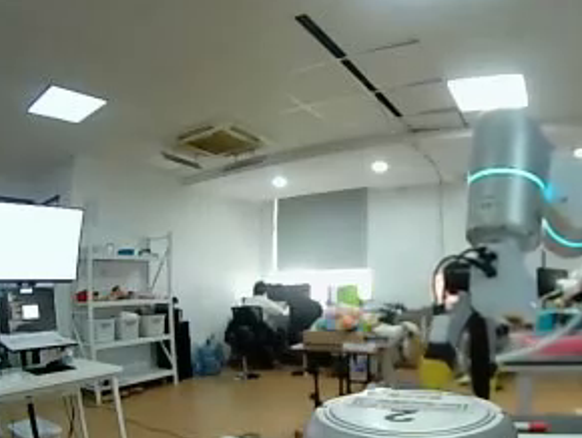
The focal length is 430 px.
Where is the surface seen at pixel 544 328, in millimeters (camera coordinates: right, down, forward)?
(1165, 491, 1665)

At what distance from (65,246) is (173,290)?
340.0 cm

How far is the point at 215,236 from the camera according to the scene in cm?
585.0

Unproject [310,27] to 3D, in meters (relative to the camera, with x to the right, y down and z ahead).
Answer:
(0.046, -1.208, 2.502)

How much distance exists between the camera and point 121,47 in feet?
8.59

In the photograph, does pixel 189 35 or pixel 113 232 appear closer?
pixel 189 35

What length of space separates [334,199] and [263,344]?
204.9 cm

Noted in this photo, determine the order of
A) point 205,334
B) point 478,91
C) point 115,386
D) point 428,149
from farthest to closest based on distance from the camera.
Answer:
point 205,334 → point 428,149 → point 478,91 → point 115,386

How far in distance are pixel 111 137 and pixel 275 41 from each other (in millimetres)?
2324

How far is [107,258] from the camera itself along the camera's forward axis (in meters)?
4.36

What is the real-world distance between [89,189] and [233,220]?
7.283 ft

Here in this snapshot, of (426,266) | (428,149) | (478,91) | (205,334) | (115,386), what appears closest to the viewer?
(115,386)

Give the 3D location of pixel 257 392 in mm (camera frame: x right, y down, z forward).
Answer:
(-407, 1753, 4154)

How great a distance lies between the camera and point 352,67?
3.02 m

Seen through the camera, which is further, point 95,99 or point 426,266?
point 426,266

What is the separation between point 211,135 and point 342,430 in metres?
4.39

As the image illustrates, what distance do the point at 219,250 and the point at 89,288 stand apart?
2.19 meters

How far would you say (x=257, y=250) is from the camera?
6258mm

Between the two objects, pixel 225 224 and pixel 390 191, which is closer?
pixel 390 191

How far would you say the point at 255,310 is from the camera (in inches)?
214.50

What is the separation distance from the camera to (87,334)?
4.06 m

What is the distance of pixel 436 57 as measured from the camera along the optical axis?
275.8 centimetres

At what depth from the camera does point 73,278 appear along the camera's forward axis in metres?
1.97
